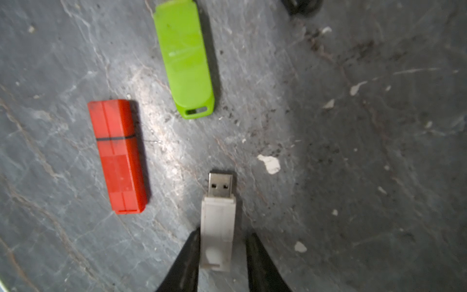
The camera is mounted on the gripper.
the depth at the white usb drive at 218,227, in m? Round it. 0.09 m
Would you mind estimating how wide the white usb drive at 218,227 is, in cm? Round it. 2 cm
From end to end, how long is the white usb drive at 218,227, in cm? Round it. 5 cm
